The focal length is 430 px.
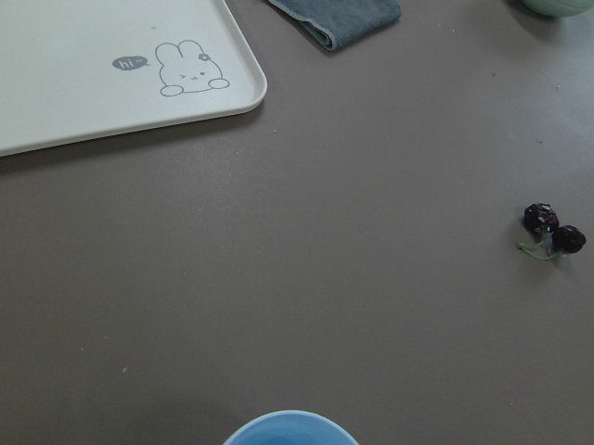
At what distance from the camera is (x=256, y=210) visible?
12.84 inches

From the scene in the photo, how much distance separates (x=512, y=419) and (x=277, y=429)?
187 millimetres

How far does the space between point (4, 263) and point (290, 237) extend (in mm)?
185

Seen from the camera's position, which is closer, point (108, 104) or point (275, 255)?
point (275, 255)

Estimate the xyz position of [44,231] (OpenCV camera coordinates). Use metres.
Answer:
(-0.165, 0.004, 0.281)

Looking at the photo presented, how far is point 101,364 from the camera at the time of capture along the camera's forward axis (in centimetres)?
25.1

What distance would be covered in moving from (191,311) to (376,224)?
158 mm

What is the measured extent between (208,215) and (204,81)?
0.438 feet

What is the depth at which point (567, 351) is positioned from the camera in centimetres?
32.9

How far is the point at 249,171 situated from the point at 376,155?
117 mm

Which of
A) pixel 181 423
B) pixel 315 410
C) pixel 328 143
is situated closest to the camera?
pixel 181 423

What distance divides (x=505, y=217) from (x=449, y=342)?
0.453ft

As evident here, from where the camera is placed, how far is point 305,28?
0.440 meters

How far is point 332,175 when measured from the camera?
0.360 metres

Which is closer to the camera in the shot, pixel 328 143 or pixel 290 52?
pixel 328 143

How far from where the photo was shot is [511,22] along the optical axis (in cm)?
54.9

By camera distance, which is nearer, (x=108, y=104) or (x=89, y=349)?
(x=89, y=349)

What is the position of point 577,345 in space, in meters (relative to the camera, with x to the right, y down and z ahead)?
(0.218, 0.094, 0.334)

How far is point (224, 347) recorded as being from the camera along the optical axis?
0.893 ft

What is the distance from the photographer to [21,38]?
1.155ft

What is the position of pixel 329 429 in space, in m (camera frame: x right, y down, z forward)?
(0.014, 0.090, 0.189)

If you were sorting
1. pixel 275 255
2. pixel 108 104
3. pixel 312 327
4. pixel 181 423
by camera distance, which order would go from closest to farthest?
pixel 181 423
pixel 312 327
pixel 275 255
pixel 108 104

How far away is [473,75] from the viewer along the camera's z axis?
473mm
